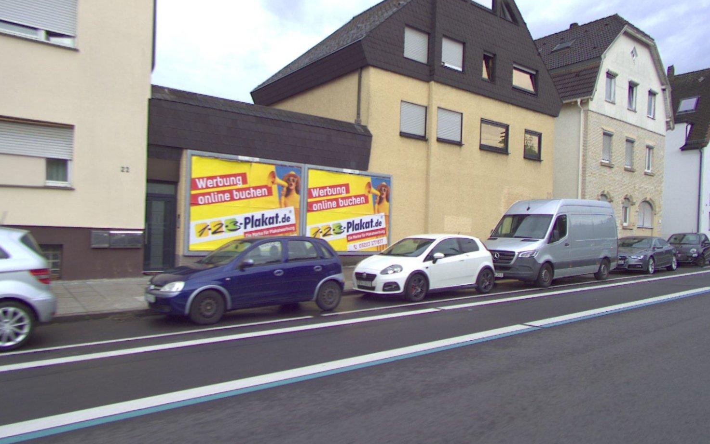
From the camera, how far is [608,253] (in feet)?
52.1

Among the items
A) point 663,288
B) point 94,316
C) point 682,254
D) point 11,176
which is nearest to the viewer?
point 94,316

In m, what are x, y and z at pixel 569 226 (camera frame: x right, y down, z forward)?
(6.28, 0.13, 14.48)

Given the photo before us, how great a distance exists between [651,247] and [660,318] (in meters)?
11.6

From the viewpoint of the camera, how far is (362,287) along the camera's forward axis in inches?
427

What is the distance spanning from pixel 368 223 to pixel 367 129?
316 cm

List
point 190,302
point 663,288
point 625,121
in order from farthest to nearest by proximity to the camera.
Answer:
point 625,121 > point 663,288 > point 190,302

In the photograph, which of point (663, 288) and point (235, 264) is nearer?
point (235, 264)

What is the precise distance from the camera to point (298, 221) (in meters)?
15.2

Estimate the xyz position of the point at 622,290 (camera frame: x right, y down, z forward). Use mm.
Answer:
(6862, 1692, 12771)

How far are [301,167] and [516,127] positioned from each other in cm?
1142

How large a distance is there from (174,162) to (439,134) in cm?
1032

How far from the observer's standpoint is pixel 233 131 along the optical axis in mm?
13668

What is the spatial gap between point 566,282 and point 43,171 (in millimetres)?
14181

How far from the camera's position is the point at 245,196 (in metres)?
14.1

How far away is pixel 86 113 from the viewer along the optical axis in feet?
36.4

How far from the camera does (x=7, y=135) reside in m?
10.3

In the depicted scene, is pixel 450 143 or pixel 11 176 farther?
pixel 450 143

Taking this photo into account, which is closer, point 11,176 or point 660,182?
point 11,176

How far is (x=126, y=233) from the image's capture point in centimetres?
1163

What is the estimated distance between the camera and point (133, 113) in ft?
38.7

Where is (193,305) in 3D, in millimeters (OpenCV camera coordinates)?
(-2615, 1299, 7552)

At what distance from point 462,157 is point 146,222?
12.5 meters
